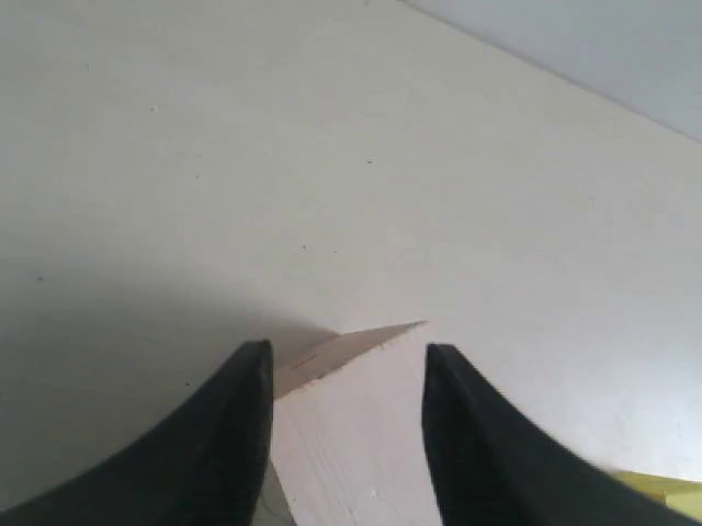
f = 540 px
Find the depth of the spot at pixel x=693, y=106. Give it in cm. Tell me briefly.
44.0 centimeters or so.
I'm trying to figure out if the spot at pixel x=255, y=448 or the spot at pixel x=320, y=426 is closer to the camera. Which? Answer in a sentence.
The spot at pixel x=255, y=448 is nearer the lens.
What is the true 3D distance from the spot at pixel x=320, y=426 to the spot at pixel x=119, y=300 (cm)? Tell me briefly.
roughly 11.2 centimeters
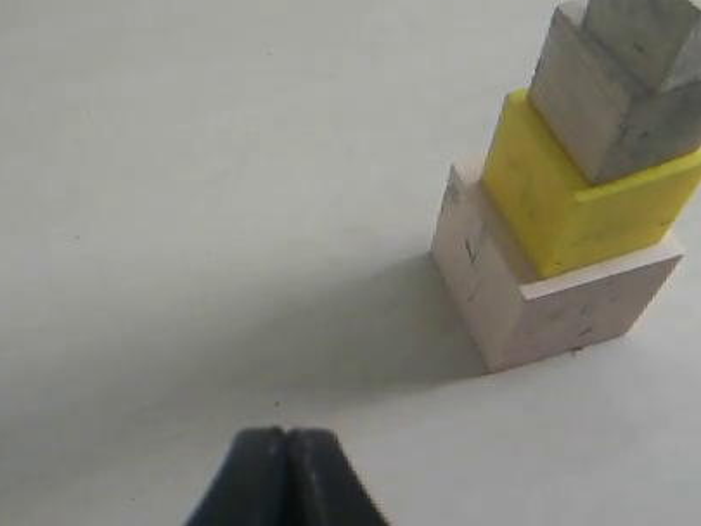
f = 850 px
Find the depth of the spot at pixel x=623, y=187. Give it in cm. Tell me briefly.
33.9 centimeters or so.
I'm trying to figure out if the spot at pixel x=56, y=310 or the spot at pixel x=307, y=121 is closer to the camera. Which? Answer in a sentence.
The spot at pixel x=56, y=310 is nearer the lens.
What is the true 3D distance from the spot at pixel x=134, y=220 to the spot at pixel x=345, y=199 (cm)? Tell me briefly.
roughly 12.4 centimeters
